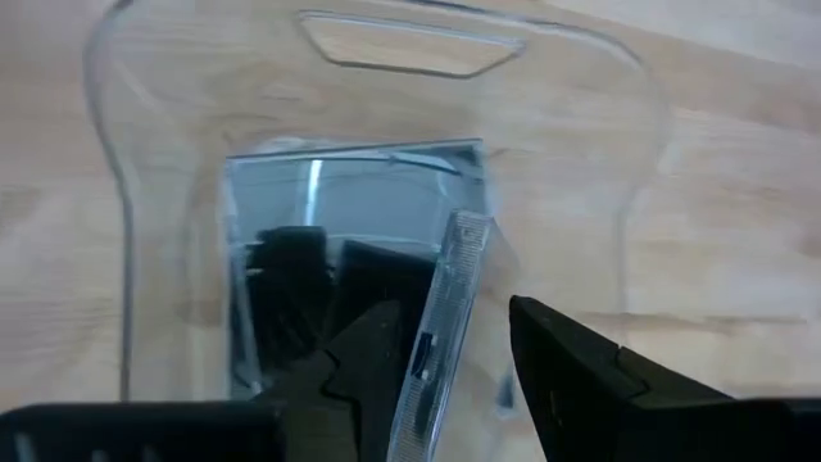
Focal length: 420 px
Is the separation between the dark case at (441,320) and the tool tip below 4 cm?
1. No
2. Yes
1.
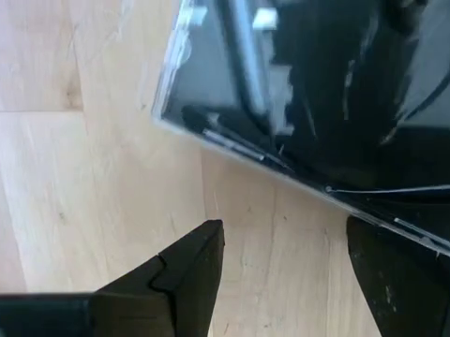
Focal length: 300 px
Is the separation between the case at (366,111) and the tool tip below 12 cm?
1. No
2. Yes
2.
